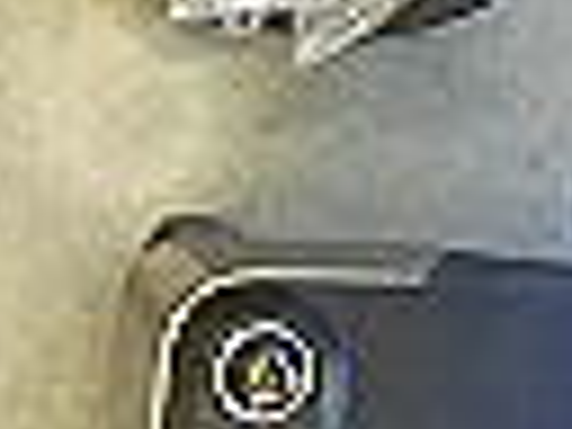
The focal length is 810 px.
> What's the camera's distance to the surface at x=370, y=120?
30.5 in, roughly.
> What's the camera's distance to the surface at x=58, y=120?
28.8 in, roughly.
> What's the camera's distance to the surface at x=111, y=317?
29.1 in, roughly.
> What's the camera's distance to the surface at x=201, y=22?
29.4 in, roughly.
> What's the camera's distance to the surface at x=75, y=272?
29.0 in, roughly.
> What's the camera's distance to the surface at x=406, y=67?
30.8 in, roughly.
